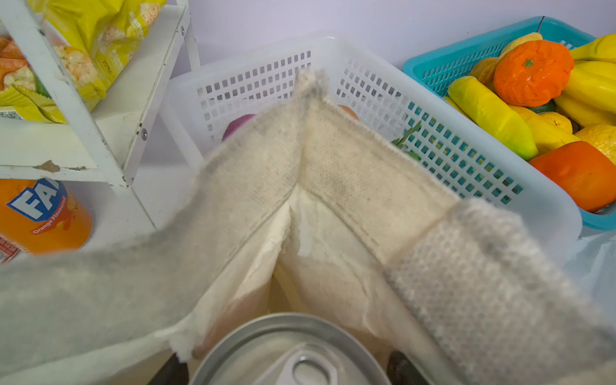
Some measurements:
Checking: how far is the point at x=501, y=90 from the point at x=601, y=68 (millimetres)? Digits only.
112
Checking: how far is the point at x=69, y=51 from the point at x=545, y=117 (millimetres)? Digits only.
475
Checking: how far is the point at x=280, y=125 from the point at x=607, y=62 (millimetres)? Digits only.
474
